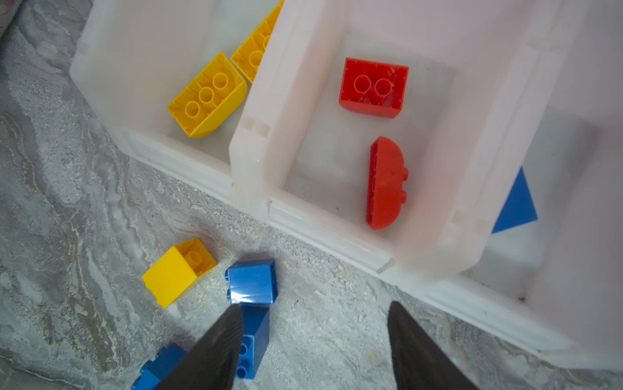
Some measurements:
To wedge a folded napkin into the gap between the blue lego located at (251, 278) and the red lego located at (373, 82), which side of the blue lego located at (251, 278) should it go against, from the camera's view: right or left?
Answer: right
To help a person at the camera spot the blue lego located at (251, 278), should I tell them it's right or left of the red lego located at (373, 82)?
Answer: left
To approach the blue brick located at (256, 314) from its side facing toward the gripper, should you come in from the right or left, in the camera's view?
Answer: right
